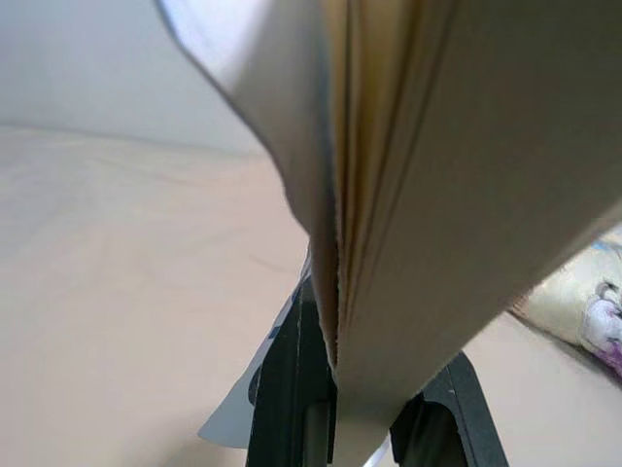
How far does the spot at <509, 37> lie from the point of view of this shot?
Close to 4.8 centimetres.
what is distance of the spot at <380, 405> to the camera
Maybe 7.2 centimetres.
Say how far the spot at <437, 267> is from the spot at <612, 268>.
76.3 centimetres
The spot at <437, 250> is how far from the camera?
Around 6.0 centimetres.
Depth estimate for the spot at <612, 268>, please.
64.8 centimetres.
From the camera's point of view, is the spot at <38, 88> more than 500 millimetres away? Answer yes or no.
Yes
